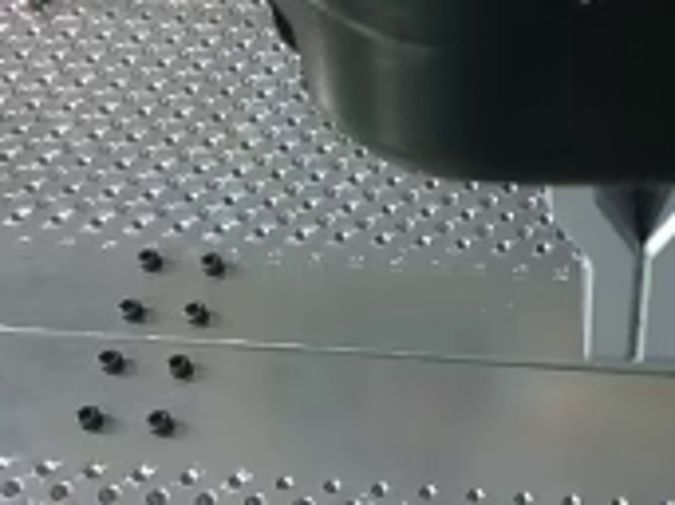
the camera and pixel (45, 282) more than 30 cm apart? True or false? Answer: True
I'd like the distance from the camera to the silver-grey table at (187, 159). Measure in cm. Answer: 64.6 cm
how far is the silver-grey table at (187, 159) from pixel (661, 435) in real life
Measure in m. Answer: 0.288 m
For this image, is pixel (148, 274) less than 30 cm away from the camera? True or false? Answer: False
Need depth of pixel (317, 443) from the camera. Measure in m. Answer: 0.520 m
